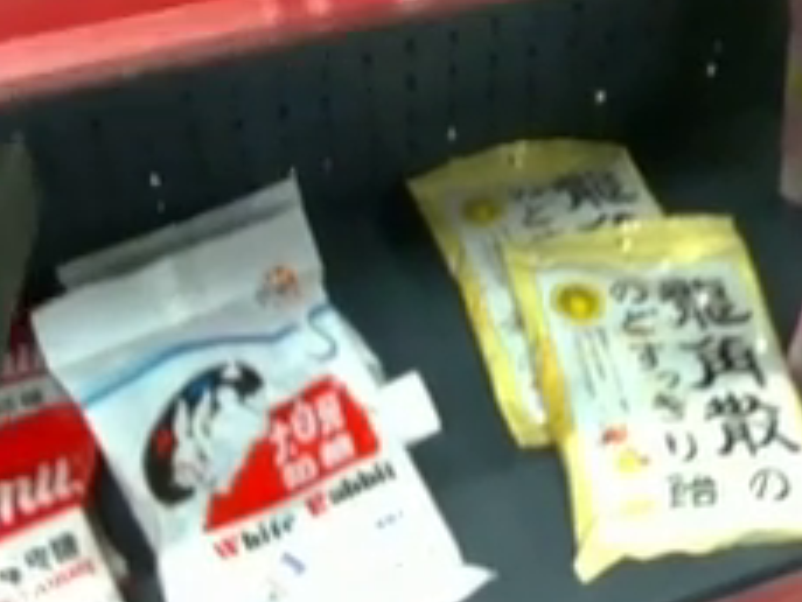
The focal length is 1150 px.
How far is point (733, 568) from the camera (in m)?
0.522
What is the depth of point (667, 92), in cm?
70.1
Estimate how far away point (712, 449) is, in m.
0.538
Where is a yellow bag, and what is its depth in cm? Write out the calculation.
Pixel: (677, 418)
Opposite edges: (556, 420), (782, 369)
Apparent size = √((782 − 556)² + (420 − 369)²) = 232 px
True size ≈ 11.9 cm
Distance = focal length × true size ÷ apparent size = 1150 × 11.9 ÷ 232 = 59.0 cm
